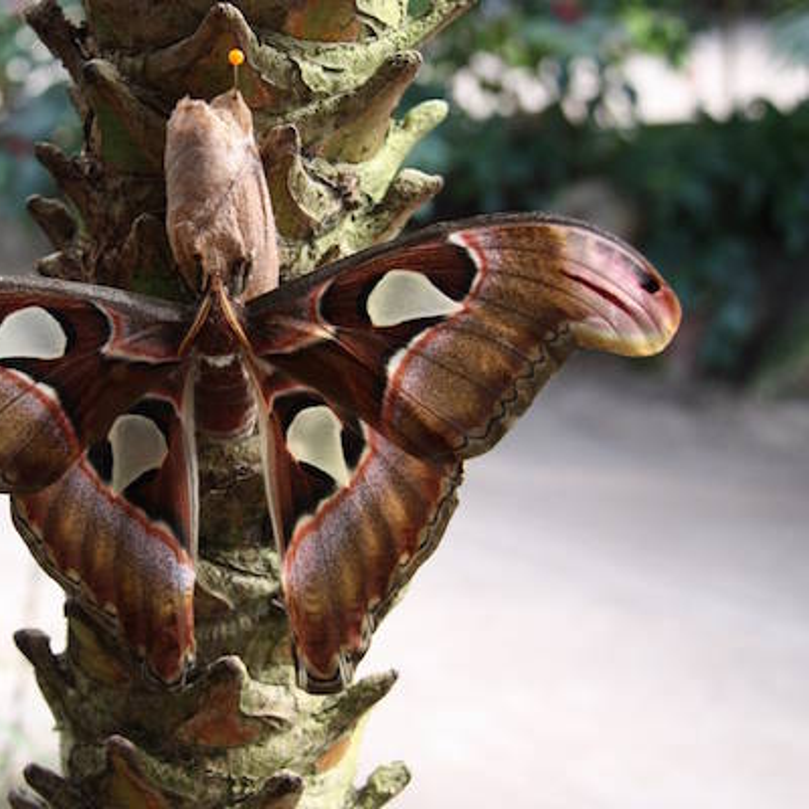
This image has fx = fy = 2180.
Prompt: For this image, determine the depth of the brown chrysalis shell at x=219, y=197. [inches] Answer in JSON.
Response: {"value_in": 22.3}

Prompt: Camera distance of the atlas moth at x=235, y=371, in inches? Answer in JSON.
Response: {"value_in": 23.7}

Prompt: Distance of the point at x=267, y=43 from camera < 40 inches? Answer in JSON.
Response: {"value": true}

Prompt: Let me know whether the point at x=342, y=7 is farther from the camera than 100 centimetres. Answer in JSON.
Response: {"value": false}

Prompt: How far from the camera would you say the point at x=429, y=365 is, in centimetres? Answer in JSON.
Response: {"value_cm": 58.7}

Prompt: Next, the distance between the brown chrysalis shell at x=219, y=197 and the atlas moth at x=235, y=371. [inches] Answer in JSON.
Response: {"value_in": 2.3}

